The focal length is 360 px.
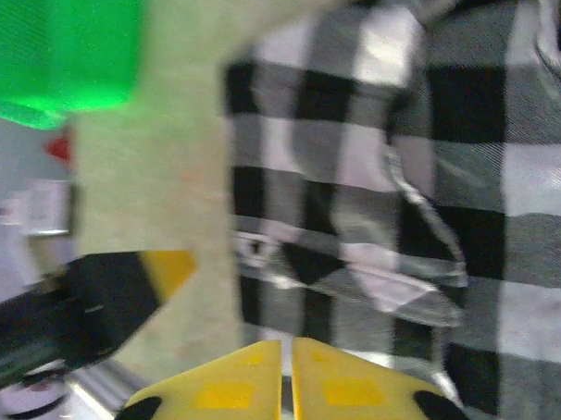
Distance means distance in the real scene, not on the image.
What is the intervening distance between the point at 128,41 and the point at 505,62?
0.36m

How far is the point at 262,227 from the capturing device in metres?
0.28

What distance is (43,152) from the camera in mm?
553

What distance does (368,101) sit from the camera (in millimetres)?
217

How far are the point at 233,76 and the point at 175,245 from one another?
0.21 meters

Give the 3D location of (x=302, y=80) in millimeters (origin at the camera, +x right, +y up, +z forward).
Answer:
(14, 85, 236)

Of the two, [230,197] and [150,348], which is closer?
[230,197]

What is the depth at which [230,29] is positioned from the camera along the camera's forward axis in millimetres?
325

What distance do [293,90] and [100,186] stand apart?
0.35 meters

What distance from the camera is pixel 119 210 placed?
1.519 feet

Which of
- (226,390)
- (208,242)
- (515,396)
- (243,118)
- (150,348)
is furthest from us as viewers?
(150,348)

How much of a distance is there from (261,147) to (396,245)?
0.12 meters

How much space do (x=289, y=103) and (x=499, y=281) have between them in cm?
16.8

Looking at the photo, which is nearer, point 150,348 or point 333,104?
point 333,104

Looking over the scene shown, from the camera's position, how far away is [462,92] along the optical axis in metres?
0.19

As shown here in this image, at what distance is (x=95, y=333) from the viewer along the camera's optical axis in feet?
0.71

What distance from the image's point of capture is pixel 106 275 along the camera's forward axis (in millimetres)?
214

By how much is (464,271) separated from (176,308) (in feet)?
1.03

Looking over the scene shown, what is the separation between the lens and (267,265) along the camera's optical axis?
27.8 cm

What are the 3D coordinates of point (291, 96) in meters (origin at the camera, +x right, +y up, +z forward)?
(0.007, 0.076, 0.241)

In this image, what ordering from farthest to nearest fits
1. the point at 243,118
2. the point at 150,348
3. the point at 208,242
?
1. the point at 150,348
2. the point at 208,242
3. the point at 243,118

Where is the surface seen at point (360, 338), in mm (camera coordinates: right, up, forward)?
(53, -84, 236)

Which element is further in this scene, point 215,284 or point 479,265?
point 215,284
